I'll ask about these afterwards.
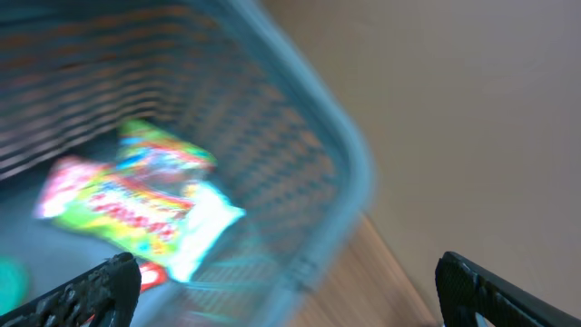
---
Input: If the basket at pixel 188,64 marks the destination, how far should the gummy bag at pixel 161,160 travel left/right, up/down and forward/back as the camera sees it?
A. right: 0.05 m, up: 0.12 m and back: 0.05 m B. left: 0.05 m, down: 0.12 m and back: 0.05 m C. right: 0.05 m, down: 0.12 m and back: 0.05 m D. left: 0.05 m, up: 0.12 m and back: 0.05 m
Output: A.
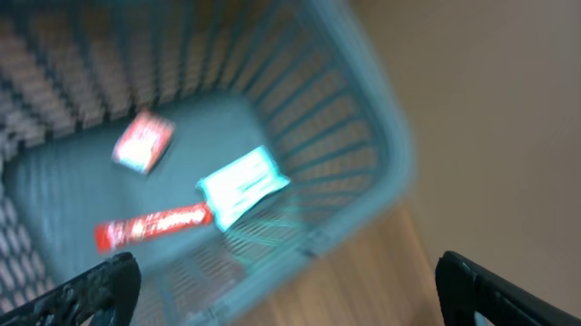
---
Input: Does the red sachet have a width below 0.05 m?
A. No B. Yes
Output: B.
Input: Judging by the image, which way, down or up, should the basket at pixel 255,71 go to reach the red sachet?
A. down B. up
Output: A.
